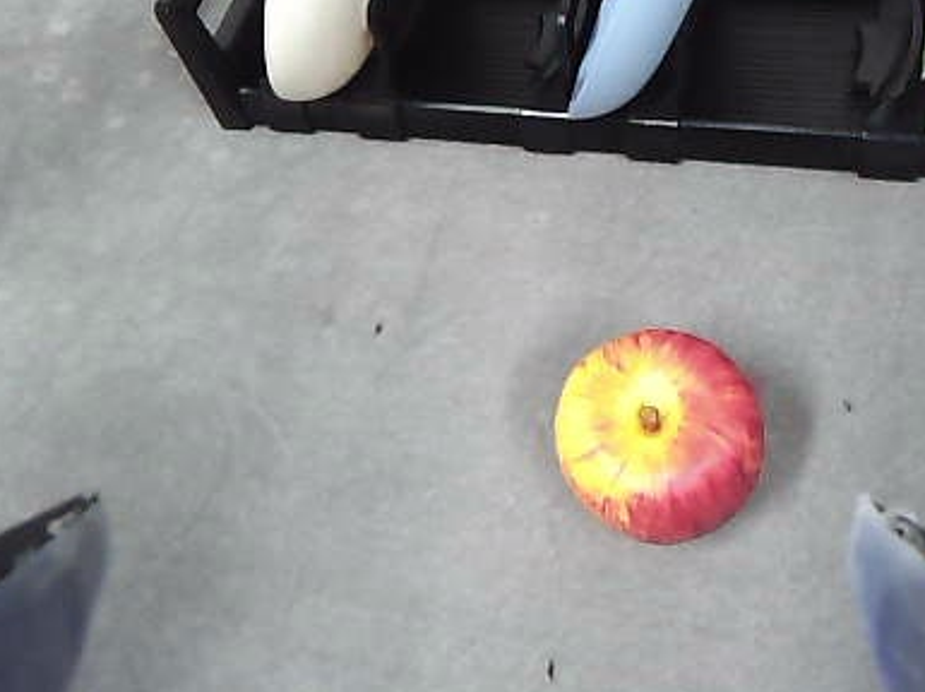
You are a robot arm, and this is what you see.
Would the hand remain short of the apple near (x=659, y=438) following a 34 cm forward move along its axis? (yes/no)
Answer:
No.
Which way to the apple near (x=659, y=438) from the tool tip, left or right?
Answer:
Right.
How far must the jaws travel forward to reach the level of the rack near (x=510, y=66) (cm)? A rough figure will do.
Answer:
42 cm.
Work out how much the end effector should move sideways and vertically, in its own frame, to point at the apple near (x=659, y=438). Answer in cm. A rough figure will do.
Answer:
Right by 5 cm / down by 9 cm.
